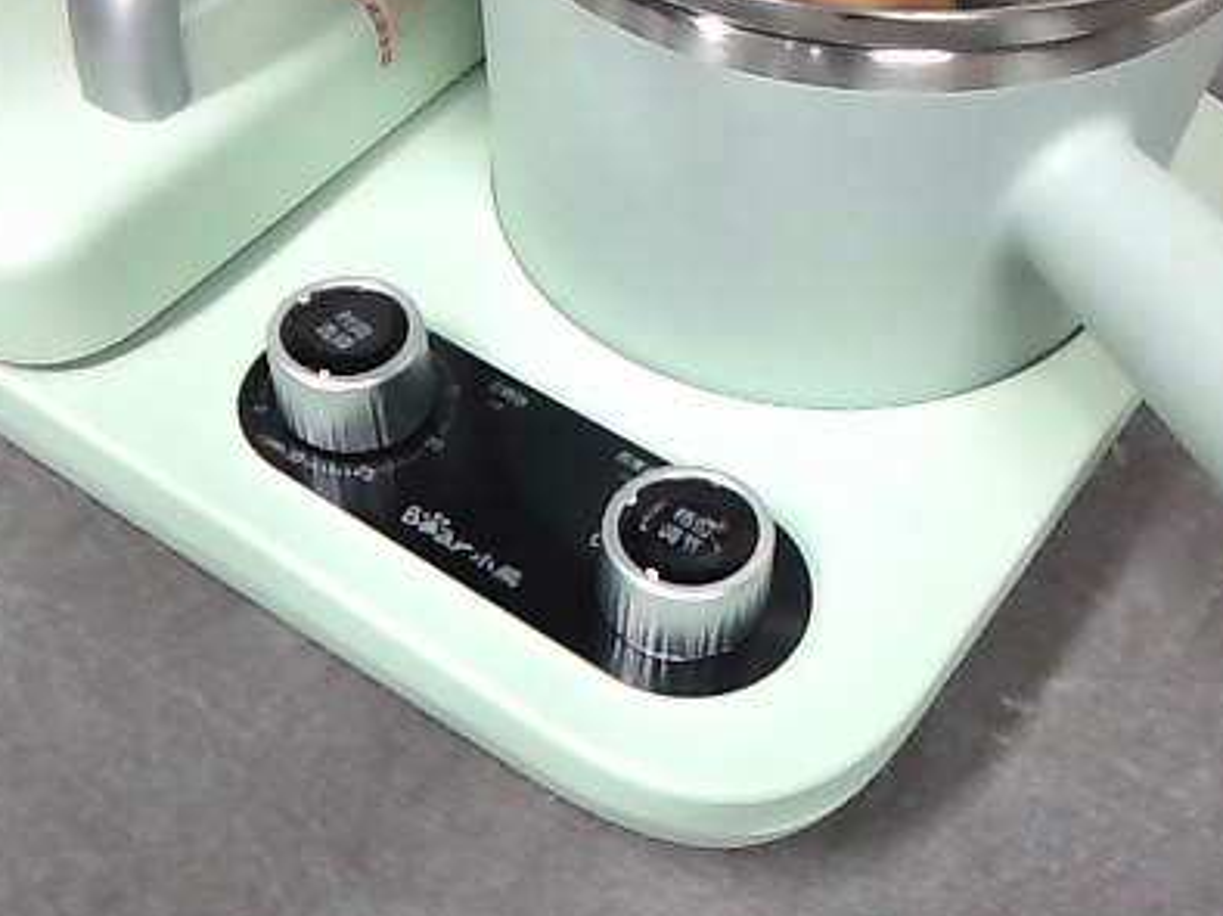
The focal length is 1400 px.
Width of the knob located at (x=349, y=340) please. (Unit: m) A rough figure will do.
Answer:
0.03
